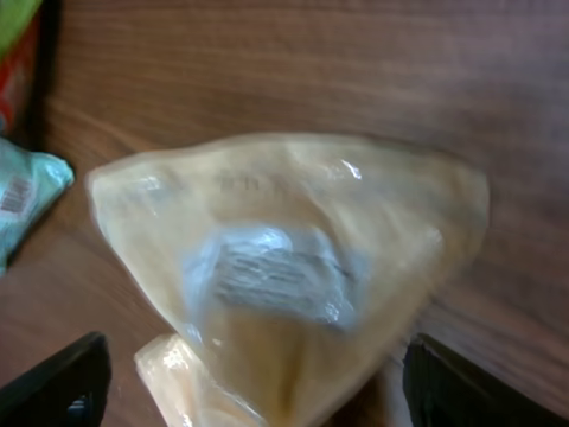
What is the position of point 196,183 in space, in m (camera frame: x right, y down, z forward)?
(-0.034, -0.012, 0.144)

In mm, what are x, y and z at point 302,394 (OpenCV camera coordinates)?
(6, 61, 130)

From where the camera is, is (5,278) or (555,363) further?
(5,278)

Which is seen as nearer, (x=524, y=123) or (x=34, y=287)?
(x=524, y=123)

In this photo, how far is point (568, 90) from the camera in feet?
0.410

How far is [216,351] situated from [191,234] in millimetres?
43

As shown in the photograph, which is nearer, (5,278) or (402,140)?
(402,140)

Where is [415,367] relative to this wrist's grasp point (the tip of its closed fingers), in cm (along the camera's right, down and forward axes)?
(3.8, 0.1, -0.3)

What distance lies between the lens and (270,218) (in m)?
0.138

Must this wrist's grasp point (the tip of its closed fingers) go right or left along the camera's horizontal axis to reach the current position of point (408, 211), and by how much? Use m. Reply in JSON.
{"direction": "right", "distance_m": 0.050}

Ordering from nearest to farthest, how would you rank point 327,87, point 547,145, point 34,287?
1. point 547,145
2. point 327,87
3. point 34,287

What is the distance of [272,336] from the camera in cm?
13.4

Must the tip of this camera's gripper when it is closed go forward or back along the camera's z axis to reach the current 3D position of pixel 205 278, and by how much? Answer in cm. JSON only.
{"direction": "forward", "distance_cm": 4.6}

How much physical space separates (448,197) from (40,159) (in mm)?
227

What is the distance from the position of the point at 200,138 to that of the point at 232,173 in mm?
54

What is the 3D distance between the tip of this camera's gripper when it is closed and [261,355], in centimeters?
4.1

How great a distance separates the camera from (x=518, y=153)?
0.435 ft

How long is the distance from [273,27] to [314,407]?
0.487 ft

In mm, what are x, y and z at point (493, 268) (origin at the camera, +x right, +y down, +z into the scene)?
(73, 19, 141)

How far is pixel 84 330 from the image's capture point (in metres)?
0.249

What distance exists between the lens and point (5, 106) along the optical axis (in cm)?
20.3

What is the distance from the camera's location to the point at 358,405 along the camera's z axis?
0.559 feet

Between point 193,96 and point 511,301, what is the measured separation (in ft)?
0.519

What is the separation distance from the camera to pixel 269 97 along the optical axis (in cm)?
16.8

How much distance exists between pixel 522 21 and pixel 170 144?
15.3cm

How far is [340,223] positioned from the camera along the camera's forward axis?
5.40 inches

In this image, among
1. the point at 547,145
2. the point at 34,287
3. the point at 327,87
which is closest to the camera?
the point at 547,145
